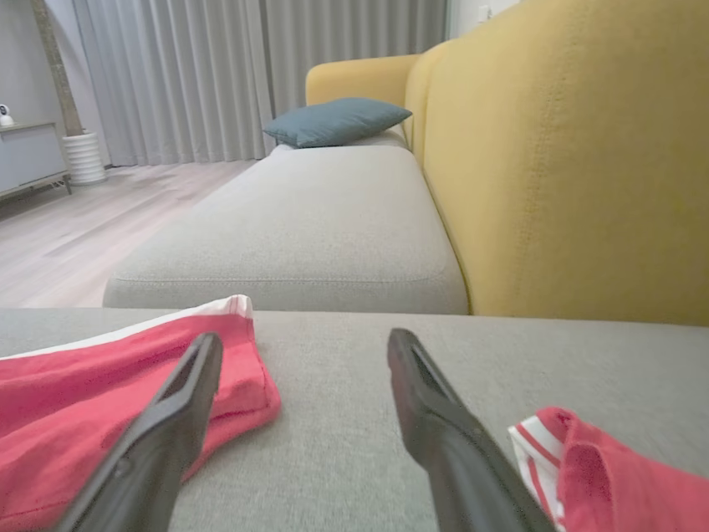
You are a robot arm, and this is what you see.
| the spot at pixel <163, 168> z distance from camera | 141.0 in |
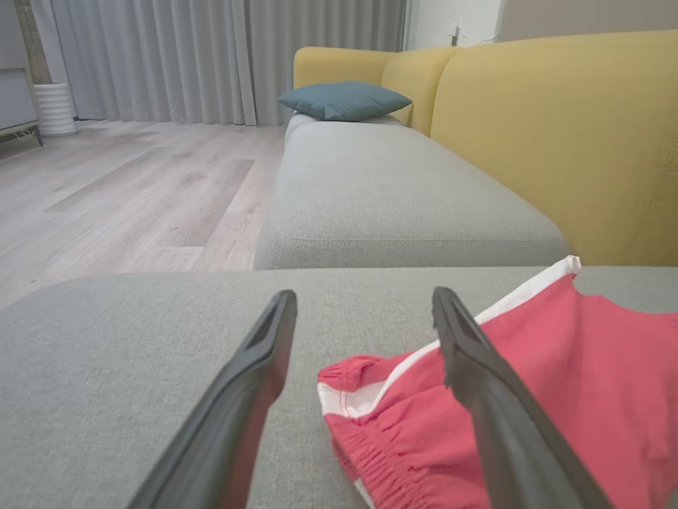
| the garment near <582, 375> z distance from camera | 8.0 in |
